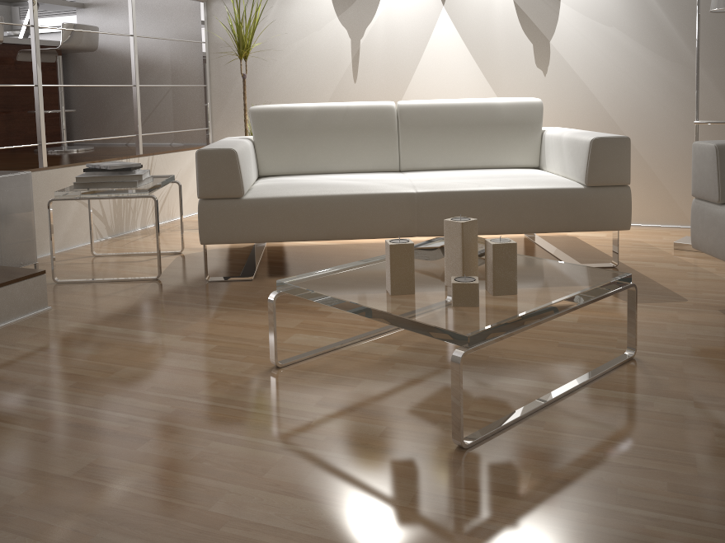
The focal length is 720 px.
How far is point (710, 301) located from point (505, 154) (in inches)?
47.3

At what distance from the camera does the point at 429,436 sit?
172 centimetres

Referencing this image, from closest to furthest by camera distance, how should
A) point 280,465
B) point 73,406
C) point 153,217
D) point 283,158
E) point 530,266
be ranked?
point 280,465 < point 73,406 < point 530,266 < point 283,158 < point 153,217

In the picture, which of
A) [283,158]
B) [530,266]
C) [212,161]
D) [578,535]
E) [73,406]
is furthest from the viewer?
[283,158]

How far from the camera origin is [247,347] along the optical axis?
91.0 inches

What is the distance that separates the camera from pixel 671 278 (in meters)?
2.99

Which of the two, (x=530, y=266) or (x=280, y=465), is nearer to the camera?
(x=280, y=465)

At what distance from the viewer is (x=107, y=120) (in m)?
5.30

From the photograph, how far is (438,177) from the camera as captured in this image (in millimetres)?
3167

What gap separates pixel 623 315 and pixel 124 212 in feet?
9.42

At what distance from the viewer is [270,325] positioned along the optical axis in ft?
6.91

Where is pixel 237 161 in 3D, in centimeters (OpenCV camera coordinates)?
(-50, -44, 285)

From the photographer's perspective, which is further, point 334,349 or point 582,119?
point 582,119

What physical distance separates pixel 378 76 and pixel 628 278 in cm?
274

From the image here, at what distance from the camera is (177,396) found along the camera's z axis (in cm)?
196

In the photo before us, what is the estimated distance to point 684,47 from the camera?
148 inches

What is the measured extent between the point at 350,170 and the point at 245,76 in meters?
1.15

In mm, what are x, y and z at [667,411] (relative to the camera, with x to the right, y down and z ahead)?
(728, 328, 1819)

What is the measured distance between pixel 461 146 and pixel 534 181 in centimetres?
57

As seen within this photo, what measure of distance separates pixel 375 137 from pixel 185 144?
211 cm

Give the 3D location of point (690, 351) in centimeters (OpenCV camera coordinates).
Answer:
(96, 23, 220)

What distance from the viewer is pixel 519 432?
1731mm

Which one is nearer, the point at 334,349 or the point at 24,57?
the point at 334,349
